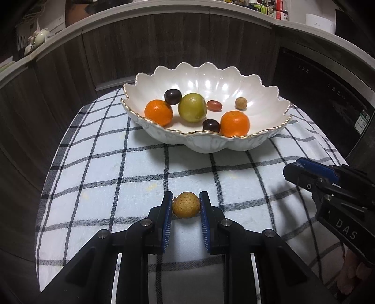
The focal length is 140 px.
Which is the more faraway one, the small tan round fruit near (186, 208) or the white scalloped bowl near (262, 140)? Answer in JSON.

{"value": "white scalloped bowl"}

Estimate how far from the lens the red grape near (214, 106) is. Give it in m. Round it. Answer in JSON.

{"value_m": 0.25}

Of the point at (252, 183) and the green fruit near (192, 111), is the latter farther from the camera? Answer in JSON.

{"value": true}

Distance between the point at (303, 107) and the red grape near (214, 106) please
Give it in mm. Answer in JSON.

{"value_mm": 577}

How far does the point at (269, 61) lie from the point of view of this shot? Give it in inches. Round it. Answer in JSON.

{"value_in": 23}

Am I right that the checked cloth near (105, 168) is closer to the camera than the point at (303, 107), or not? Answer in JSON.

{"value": true}

